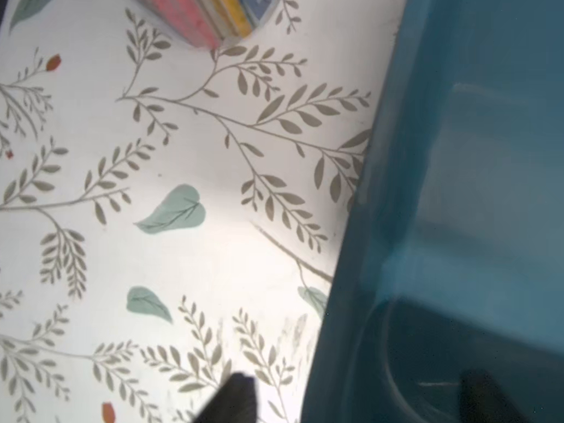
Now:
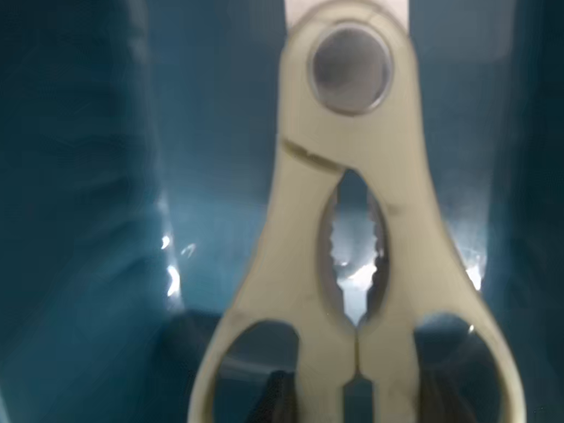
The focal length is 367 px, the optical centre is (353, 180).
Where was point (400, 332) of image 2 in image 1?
moved
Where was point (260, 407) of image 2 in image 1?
on the gripper
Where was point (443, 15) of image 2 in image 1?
out of view
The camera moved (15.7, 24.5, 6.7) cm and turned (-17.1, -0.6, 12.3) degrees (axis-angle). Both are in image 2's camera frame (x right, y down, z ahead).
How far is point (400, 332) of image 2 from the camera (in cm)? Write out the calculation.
Match in image 1: it moved, so can't triangulate
Estimated depth: about 7.4 cm
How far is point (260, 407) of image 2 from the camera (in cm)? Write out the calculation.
Match in image 1: it moves with the camera, so can't triangulate
Estimated depth: about 8.0 cm
